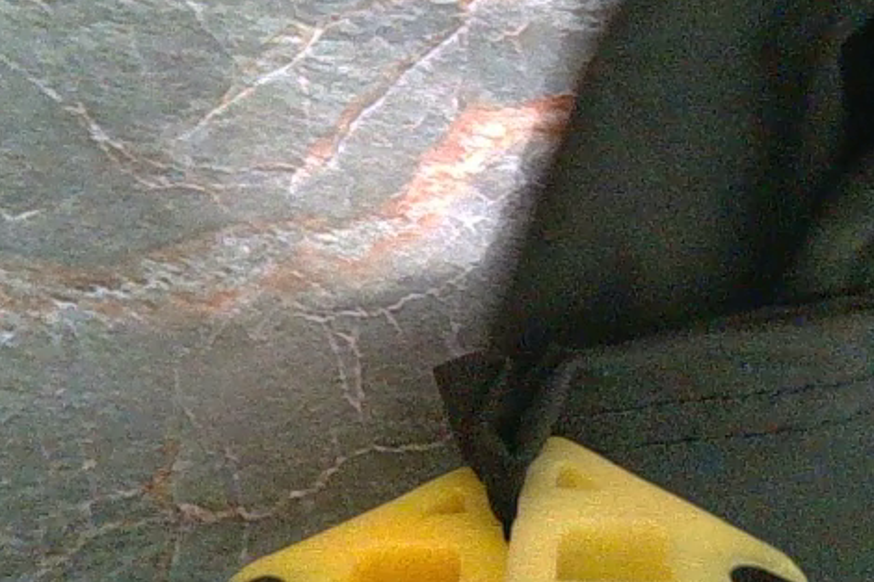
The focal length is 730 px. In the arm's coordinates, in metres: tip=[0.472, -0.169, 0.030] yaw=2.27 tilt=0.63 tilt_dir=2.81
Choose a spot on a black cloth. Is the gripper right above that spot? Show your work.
Black cloth: at (804, 287)
Going straight down, the gripper lands at: (466, 450)
Offset right in the image: about 0.053 m
Offset up in the image: about 0.019 m
Image right, in the arm's axes = (cos(yaw), sin(yaw)) = (cos(2.27), sin(2.27)) = (-0.644, 0.765)
Image up, in the arm's axes = (-sin(yaw), cos(yaw)) = (-0.765, -0.644)
Move = offset right * image right + offset up * image up = 0.053 * (-0.644, 0.765) + 0.019 * (-0.765, -0.644) = (-0.049, 0.028) m
New position = tip + move = (0.472, -0.169) + (-0.049, 0.028) = (0.423, -0.141) m
Length of the move = sqrt((-0.049)^2 + 0.028^2) = 0.056 m
Lined up (within 0.02 m)? 0.056 >= 0.02, so no
